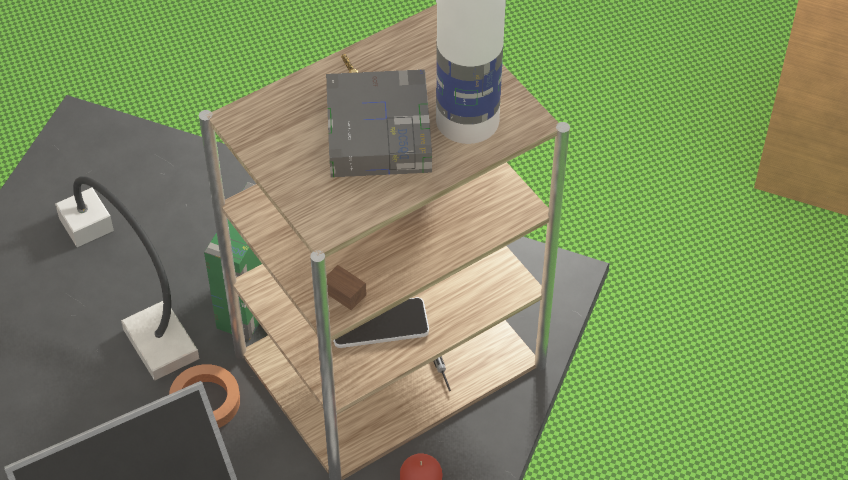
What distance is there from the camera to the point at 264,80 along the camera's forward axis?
4.45 m

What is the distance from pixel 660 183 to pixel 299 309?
1923 millimetres

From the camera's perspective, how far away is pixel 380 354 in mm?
2671

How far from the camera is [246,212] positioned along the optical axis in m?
2.59

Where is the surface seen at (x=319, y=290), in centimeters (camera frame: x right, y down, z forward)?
(-13.9, 6.7, 234.0)

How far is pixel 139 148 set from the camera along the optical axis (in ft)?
10.47

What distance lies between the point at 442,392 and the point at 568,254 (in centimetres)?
36.5

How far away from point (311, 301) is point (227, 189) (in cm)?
69.4

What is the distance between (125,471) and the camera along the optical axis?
8.744 feet

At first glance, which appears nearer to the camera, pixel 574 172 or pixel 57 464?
pixel 57 464

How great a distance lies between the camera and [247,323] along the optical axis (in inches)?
114.08

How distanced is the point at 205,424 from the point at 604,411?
4.491ft

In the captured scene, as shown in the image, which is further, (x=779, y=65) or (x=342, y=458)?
(x=779, y=65)

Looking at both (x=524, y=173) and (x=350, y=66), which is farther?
(x=524, y=173)

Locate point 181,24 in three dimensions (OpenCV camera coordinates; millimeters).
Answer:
(-631, -560, 4567)

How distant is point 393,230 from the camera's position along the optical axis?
2.57m

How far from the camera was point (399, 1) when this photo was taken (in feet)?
15.15
